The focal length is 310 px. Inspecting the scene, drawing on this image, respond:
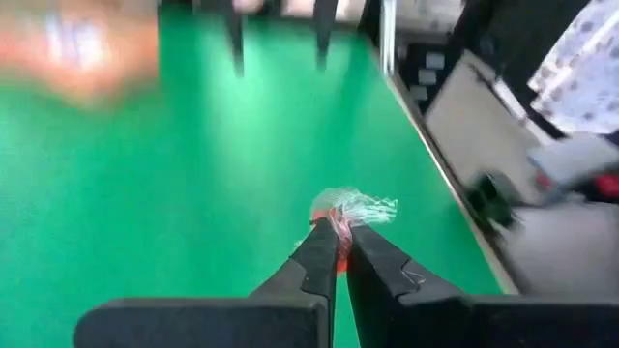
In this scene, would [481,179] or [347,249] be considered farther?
[481,179]

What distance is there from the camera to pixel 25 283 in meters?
0.231

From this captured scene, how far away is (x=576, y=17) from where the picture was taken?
1.753 m

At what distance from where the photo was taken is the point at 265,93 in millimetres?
449

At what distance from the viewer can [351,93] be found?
0.492 metres

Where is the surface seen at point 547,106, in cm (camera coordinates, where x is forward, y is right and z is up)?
(193.7, 147.2, 44.0)

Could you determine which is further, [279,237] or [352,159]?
[352,159]

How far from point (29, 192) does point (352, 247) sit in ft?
1.075

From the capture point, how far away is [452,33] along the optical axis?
69.2cm

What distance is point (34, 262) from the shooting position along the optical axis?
24.2cm

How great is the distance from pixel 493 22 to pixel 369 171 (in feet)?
1.710

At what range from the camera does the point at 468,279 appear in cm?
30.3

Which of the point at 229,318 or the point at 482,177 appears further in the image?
the point at 482,177

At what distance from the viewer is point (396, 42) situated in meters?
0.632

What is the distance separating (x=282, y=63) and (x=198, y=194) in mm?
296

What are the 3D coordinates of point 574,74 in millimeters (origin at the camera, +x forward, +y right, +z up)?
(1780, 1509, 587)

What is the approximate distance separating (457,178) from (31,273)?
1.448 ft

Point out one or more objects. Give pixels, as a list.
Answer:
- clear-pinkish wrapped candy (340, 215)
